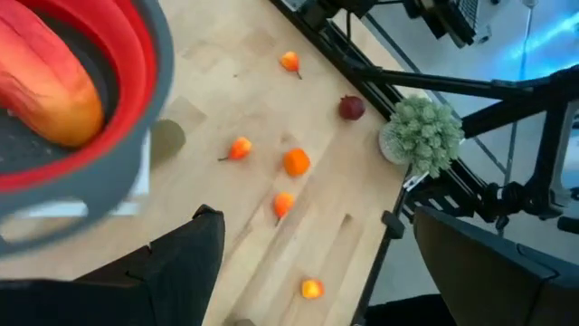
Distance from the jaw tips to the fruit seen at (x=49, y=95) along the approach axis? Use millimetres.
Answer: About 88 millimetres
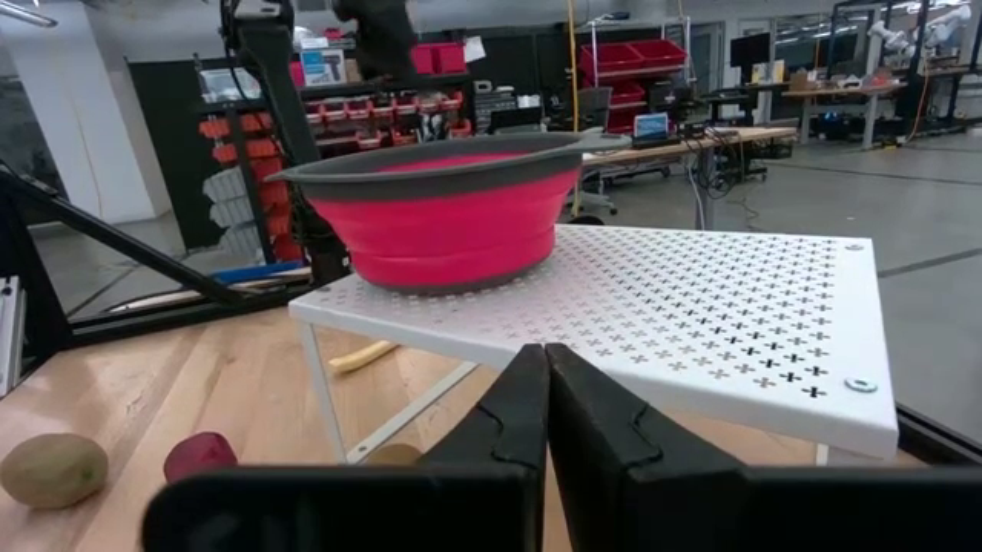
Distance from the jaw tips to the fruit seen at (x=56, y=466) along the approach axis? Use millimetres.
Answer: About 186 millimetres
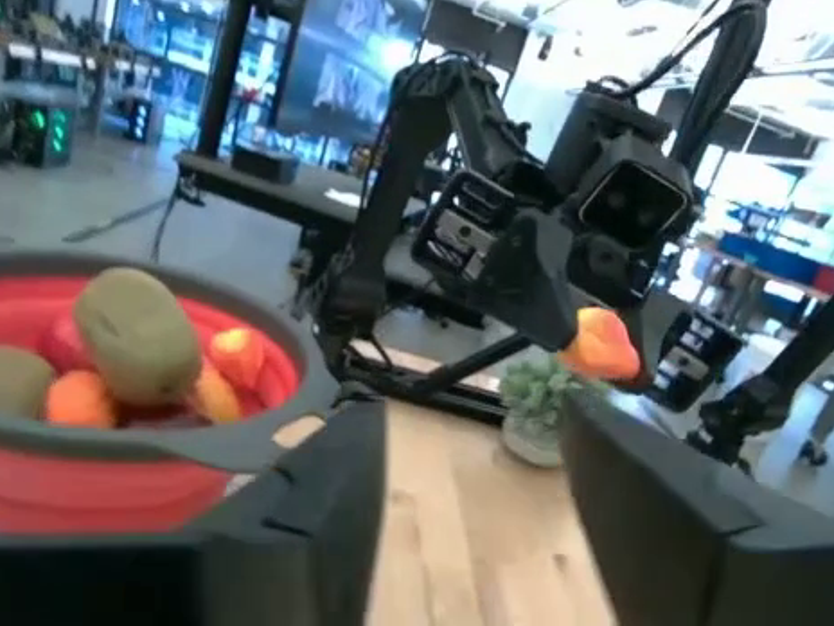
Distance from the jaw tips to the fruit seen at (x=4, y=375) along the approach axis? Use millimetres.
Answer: About 139 millimetres
